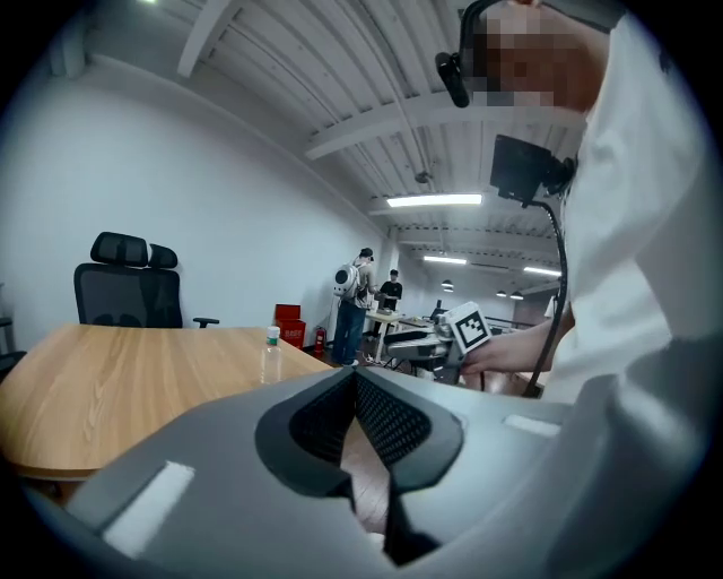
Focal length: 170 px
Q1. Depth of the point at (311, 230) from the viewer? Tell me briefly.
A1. The camera is 1.90 metres from the point at (311, 230).

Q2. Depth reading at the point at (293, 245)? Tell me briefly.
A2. The camera is 1.75 metres from the point at (293, 245).

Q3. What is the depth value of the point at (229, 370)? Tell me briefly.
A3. 0.45 metres, roughly.

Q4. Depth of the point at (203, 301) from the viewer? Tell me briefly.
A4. The camera is 1.09 metres from the point at (203, 301).

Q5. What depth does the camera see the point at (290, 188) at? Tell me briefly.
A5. Maybe 1.56 metres.

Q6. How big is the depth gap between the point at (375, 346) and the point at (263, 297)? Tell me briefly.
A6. Depth difference is 1.38 metres.

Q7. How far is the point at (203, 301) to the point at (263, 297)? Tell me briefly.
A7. It's about 0.57 metres.

